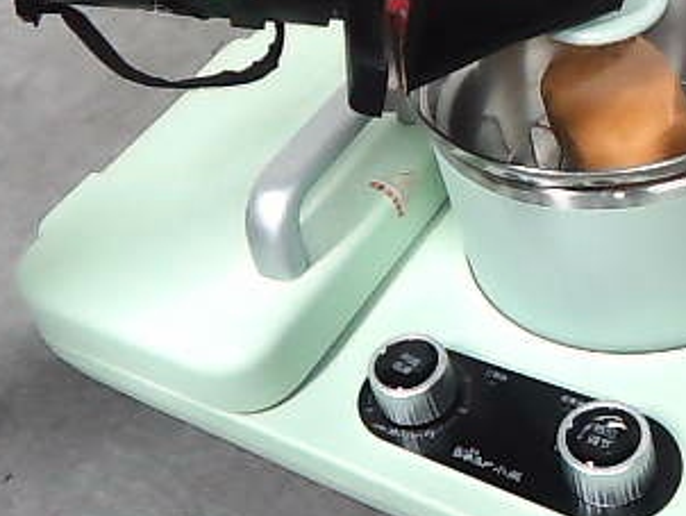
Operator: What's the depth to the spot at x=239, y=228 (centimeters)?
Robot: The spot at x=239, y=228 sits about 46.8 centimeters away.
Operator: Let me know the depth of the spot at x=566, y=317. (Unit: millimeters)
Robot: Close to 394 millimeters.
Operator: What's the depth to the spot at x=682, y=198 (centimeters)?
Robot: It's about 34.2 centimeters away.
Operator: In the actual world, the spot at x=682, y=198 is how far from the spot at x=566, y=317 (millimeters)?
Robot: The distance is about 73 millimeters.
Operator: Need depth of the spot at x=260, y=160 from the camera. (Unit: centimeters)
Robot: About 50.0 centimeters.
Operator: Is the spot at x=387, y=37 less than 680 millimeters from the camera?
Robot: yes
